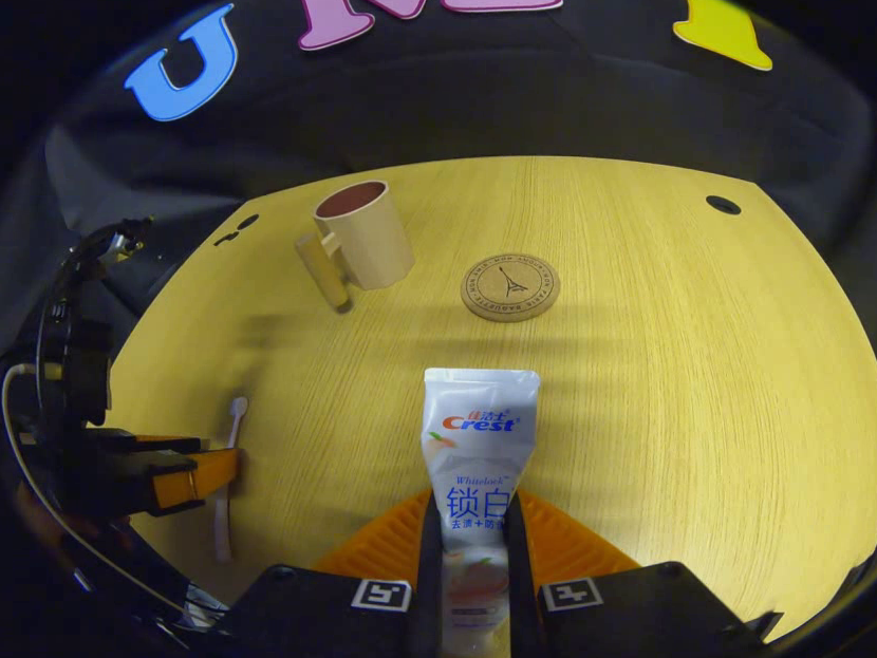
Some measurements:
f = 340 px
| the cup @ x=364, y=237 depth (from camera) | 28.5 cm |
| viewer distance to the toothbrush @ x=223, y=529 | 20.7 cm |
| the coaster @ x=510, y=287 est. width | 9.0 cm |
